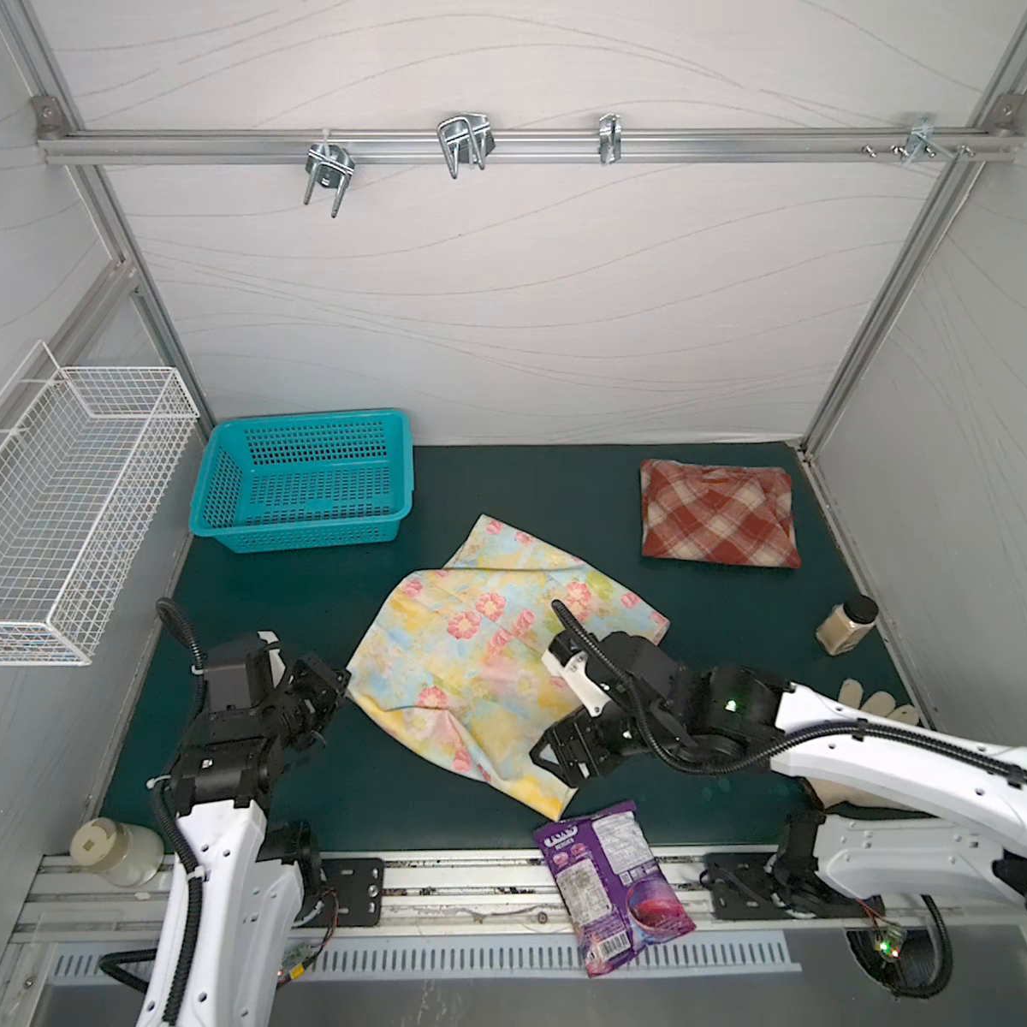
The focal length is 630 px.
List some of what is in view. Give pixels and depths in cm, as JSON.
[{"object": "red plaid skirt", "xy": [721, 513], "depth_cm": 110.3}, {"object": "purple snack bag", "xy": [618, 896], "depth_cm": 72.5}, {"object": "teal plastic basket", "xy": [338, 479], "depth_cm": 118.8}, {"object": "white wire basket", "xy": [30, 540], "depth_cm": 70.1}, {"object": "small jar black lid", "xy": [850, 622], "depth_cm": 90.3}]
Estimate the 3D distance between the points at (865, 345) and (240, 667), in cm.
109.3
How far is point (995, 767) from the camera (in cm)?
44.1
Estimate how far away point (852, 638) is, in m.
0.928
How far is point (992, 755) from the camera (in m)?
0.452
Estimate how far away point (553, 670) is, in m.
0.701
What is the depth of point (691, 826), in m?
0.809
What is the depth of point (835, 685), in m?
0.926
